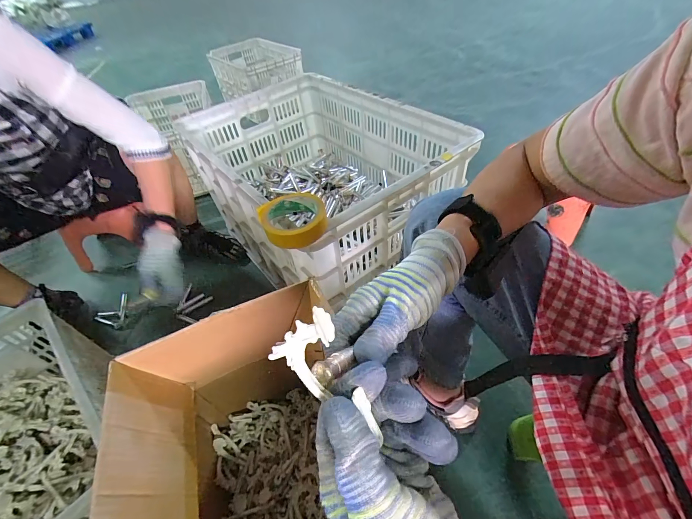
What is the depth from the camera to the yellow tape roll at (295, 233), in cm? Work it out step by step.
Edges: (258, 220), (327, 220)
Actual size parallel to the image plane ≈ 11.1 cm
Apparent size = 327 − 258 = 69 px
Focal length ≈ 320 px
Distance from the camera = focal length × actual size ÷ apparent size = 320 × 11.1 ÷ 69 = 51.5 cm
